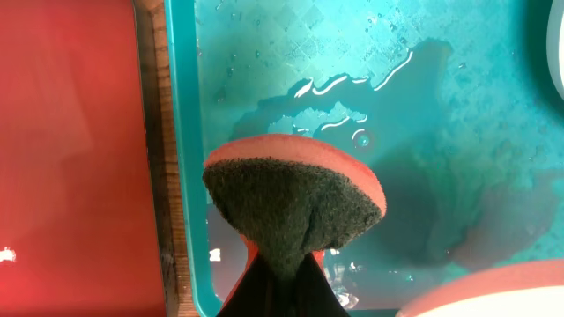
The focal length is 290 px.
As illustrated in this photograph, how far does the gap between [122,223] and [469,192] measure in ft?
0.883

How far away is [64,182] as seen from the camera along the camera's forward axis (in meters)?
0.204

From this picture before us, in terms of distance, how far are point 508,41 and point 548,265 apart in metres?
0.196

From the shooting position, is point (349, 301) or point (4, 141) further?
point (349, 301)

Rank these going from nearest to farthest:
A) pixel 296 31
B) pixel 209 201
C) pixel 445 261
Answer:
pixel 296 31 < pixel 209 201 < pixel 445 261

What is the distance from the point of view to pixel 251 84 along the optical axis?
0.634 ft

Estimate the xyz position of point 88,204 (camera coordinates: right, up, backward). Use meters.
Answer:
(-0.144, -0.034, -0.209)

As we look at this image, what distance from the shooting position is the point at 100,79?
18.5 centimetres

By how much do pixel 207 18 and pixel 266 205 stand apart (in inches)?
6.01

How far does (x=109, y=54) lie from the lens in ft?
0.594

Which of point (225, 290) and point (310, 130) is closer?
point (310, 130)

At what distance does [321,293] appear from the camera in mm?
63

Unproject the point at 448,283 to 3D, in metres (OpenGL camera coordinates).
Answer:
(0.144, -0.109, -0.247)

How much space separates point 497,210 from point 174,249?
0.855ft

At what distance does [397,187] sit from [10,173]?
282 millimetres

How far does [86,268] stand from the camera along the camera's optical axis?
22.4 centimetres

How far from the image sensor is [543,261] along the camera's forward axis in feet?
0.803

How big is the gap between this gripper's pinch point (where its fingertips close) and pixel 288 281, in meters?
0.018

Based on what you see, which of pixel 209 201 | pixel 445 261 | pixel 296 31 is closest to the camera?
pixel 296 31

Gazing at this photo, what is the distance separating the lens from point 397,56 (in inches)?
7.56

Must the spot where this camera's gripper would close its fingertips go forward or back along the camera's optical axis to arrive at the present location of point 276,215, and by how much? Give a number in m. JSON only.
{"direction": "back", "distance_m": 0.020}

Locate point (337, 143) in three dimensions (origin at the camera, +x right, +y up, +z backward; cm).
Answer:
(3.9, 1.1, -20.7)

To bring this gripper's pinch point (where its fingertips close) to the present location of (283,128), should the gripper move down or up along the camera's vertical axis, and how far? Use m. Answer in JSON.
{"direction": "up", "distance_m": 0.056}

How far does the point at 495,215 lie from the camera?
23.0cm

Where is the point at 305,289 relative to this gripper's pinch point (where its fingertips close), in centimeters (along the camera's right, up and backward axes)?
(0.6, 0.3, 2.8)

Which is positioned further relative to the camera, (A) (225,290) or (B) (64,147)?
(A) (225,290)

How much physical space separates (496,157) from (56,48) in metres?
0.315
